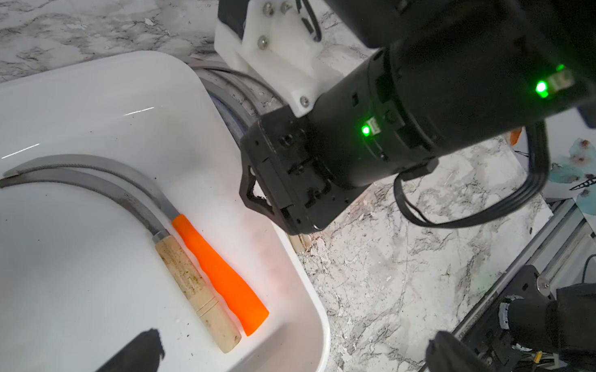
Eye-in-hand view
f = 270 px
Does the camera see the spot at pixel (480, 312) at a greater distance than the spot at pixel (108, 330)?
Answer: Yes
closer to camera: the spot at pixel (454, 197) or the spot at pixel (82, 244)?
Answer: The spot at pixel (82, 244)
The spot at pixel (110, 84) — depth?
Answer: 27.9 cm
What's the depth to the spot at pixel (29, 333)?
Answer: 23.9 cm
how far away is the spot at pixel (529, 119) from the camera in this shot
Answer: 9.4 cm
